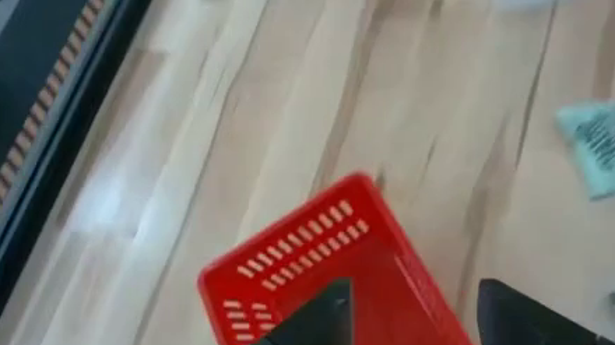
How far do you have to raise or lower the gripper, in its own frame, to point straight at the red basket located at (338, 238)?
It's 50 mm down.

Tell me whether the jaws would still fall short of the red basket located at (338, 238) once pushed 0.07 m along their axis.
yes

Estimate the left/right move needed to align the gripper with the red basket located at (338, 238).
Maybe 33 mm left.

